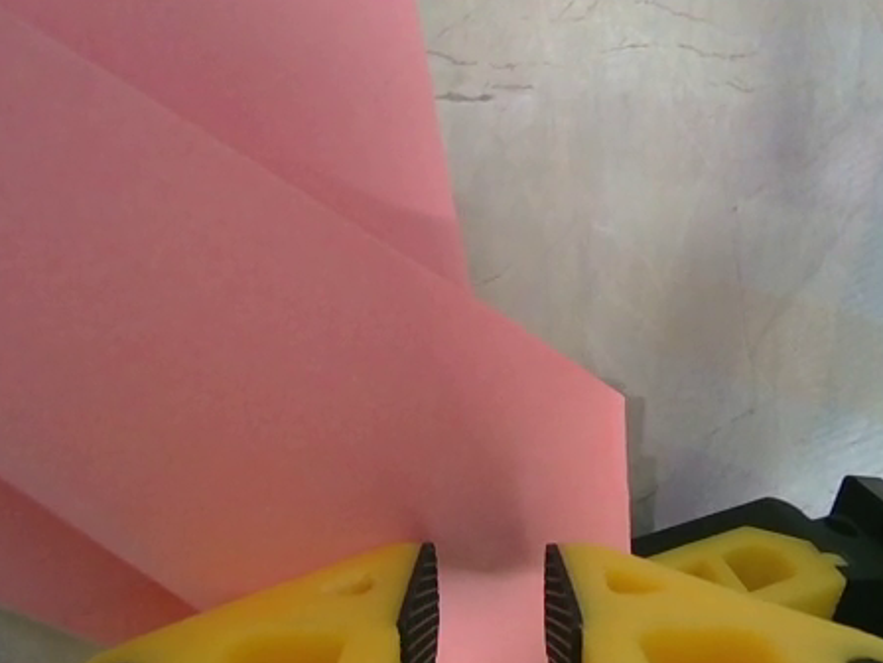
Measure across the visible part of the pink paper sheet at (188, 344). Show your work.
Physical span ≈ 3.7 cm
Edges: (78, 525), (285, 187)
Apparent span = √((285 - 78)² + (525 - 187)²) = 396 px
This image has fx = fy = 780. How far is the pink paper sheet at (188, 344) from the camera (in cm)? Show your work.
Distance from the camera = focal length × physical span / apparent span = 780 × 3.7 / 396 = 7.3 cm
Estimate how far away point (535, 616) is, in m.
0.118
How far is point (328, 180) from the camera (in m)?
0.085
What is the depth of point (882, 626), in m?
0.137
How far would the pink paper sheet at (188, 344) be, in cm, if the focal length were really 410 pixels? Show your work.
Distance from the camera = focal length × physical span / apparent span = 410 × 3.7 / 396 = 3.8 cm
